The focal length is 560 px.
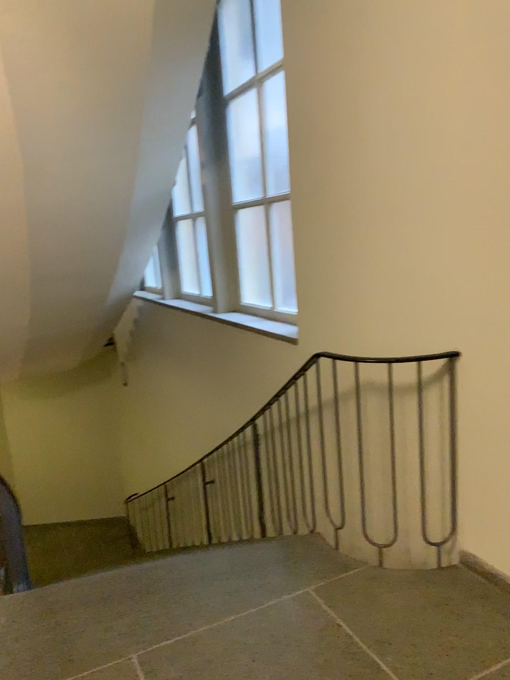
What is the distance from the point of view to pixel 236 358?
14.9ft

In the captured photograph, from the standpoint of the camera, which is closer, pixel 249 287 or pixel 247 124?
pixel 247 124

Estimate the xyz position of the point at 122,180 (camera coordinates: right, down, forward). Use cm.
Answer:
(-97, -112, 417)

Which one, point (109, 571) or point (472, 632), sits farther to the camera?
point (109, 571)

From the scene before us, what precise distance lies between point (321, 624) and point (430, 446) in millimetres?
887

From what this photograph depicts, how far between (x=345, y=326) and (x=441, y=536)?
1126 mm

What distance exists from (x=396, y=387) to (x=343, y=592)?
942mm

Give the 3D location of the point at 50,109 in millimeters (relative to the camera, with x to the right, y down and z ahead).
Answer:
(-1213, -1333, 3361)

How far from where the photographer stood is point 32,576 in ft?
8.38

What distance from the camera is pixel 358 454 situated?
119 inches

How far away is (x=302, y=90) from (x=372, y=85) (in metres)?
0.63

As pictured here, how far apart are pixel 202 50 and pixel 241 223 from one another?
1.72 meters

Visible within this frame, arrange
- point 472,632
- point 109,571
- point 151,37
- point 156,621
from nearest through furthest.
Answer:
point 472,632, point 156,621, point 109,571, point 151,37

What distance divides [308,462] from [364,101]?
1.85 meters

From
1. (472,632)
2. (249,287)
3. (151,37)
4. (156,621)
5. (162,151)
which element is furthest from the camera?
(249,287)

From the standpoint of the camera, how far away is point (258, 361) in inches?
166

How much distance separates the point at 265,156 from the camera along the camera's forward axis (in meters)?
4.22

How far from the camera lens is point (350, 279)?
290cm

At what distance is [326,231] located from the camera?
305 centimetres

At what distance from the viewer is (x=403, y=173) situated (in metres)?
2.42

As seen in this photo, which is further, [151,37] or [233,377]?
[233,377]

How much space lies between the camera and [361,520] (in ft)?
10.1

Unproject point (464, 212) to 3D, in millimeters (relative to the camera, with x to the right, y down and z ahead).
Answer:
(798, -454, 2133)
